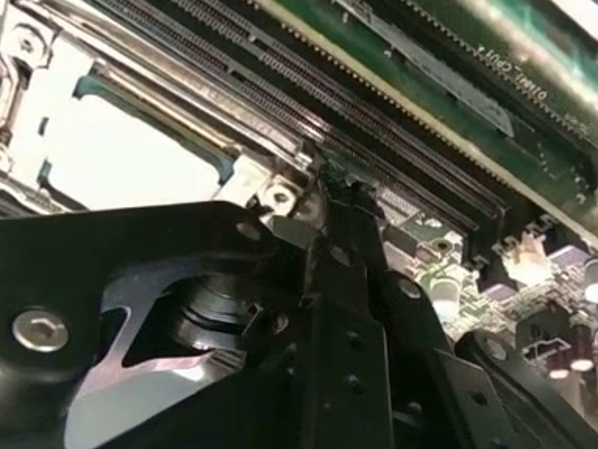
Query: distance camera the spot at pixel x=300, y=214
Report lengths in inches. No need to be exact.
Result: 6 inches
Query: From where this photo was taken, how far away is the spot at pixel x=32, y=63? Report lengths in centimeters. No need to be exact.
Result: 15 centimeters
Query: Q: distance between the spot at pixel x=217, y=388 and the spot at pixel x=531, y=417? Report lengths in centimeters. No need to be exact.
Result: 6 centimeters
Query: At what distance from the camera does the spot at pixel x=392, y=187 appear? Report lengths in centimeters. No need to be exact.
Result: 15 centimeters
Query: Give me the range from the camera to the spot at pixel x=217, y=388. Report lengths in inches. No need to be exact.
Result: 3 inches
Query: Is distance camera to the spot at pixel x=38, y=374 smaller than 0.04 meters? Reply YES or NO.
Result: NO
